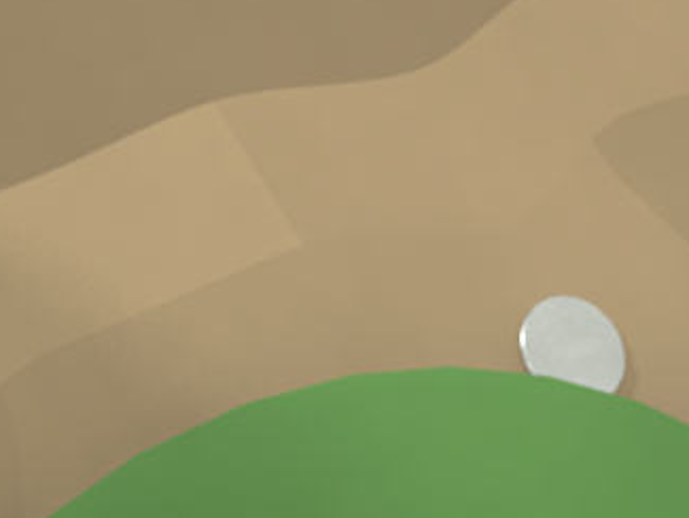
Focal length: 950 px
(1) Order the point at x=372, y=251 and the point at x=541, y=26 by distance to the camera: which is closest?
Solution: Comparing the point at x=372, y=251 and the point at x=541, y=26, the smaller distance from the camera belongs to the point at x=372, y=251.
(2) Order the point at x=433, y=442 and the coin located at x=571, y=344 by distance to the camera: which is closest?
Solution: Comparing the point at x=433, y=442 and the coin located at x=571, y=344, the smaller distance from the camera belongs to the point at x=433, y=442.
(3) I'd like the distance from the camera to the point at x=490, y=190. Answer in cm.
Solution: The camera is separated from the point at x=490, y=190 by 19 cm.
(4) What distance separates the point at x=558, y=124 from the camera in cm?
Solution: The distance from the camera to the point at x=558, y=124 comes out to 20 cm.
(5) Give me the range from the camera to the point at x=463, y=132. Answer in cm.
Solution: From the viewpoint of this photo, the point at x=463, y=132 is 20 cm away.
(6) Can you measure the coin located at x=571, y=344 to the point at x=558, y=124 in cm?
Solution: A string stretched from the coin located at x=571, y=344 to the point at x=558, y=124 would measure 5 cm.
